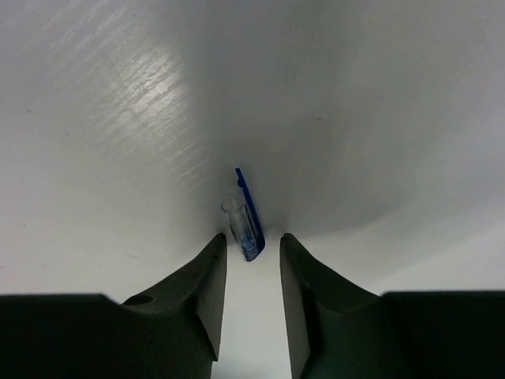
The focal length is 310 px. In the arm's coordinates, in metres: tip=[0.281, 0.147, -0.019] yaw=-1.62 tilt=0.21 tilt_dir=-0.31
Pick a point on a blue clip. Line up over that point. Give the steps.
Blue clip: at (256, 227)
Where the gripper would land: (252, 238)
Gap right in the picture ~ 0.002 m
Gap up in the picture ~ 0.007 m
Picture right, in the arm's axes = (cos(yaw), sin(yaw)) = (cos(-1.62), sin(-1.62)) = (-0.049, -0.999)
Picture up, in the arm's axes = (-sin(yaw), cos(yaw)) = (0.999, -0.049)
Move = gap right * picture right + gap up * picture up = 0.002 * (-0.049, -0.999) + 0.007 * (0.999, -0.049) = (0.007, -0.002) m
Target = tip + move = (0.281, 0.147) + (0.007, -0.002) = (0.288, 0.145) m
Length of the move = sqrt(0.007**2 + (-0.002)**2) = 0.007 m
Already lined up (within 0.02 m)? 0.007 < 0.02, so yes
